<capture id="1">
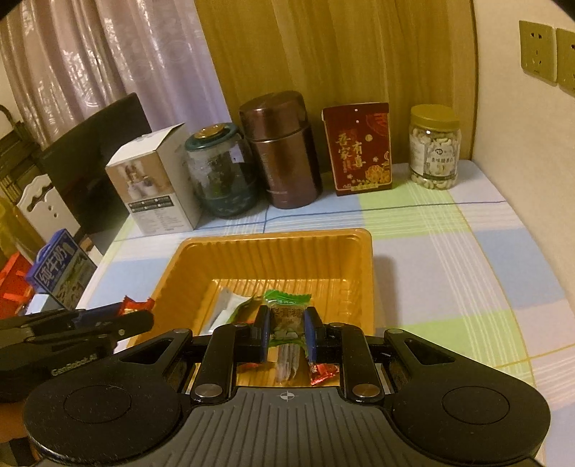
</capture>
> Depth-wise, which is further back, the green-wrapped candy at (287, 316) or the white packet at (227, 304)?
Of the two, the green-wrapped candy at (287, 316) and the white packet at (227, 304), the farther is the white packet.
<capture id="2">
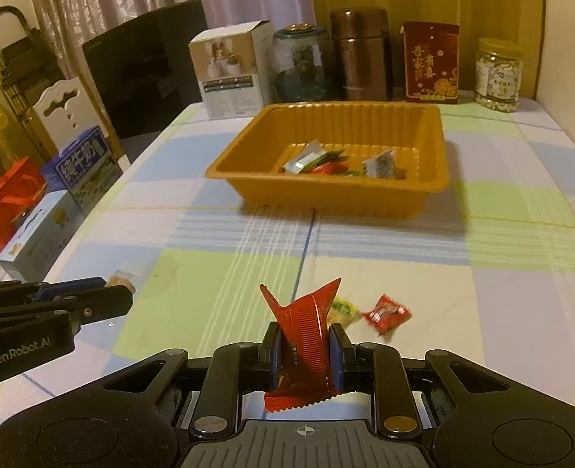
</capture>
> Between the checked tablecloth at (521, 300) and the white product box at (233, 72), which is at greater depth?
Between the checked tablecloth at (521, 300) and the white product box at (233, 72), the more distant from the lens is the white product box.
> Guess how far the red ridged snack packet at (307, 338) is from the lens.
The distance between the lens and the red ridged snack packet at (307, 338) is 13.0 centimeters.
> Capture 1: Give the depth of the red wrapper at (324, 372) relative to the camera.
The depth of the red wrapper at (324, 372) is 23.8 centimeters.
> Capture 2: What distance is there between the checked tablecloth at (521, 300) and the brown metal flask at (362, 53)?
The estimated distance from the brown metal flask at (362, 53) to the checked tablecloth at (521, 300) is 49.3 centimeters.
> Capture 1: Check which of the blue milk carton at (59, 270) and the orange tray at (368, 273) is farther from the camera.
Given the blue milk carton at (59, 270) and the orange tray at (368, 273), the farther one from the lens is the blue milk carton.
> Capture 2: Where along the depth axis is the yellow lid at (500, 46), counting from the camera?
The yellow lid at (500, 46) has a depth from the camera of 43.1 centimeters.
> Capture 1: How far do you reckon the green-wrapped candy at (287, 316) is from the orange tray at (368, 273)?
Between the green-wrapped candy at (287, 316) and the orange tray at (368, 273), the distance is 16.2 centimeters.
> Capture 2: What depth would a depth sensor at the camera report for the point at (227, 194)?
The estimated depth of the point at (227, 194) from the camera is 44.5 centimeters.
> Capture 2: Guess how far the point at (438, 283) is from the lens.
The point at (438, 283) is at a depth of 28.0 centimeters.
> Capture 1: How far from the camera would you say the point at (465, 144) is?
The camera is separated from the point at (465, 144) by 46.8 centimeters.
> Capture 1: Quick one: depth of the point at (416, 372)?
The camera sees the point at (416, 372) at a depth of 6.1 centimeters.
